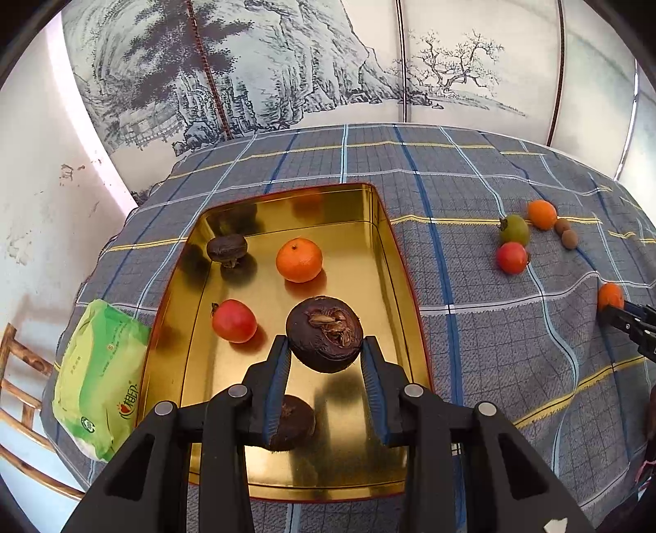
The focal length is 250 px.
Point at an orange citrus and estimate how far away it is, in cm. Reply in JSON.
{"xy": [299, 260], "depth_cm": 20.1}
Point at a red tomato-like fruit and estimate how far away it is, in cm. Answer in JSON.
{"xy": [233, 321], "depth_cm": 17.2}
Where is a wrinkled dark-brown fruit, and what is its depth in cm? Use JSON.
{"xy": [324, 330], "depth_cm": 10.9}
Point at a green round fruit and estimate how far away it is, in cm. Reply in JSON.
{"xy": [513, 226], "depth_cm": 19.4}
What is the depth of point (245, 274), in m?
0.23
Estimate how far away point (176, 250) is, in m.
0.28
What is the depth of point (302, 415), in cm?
13.0
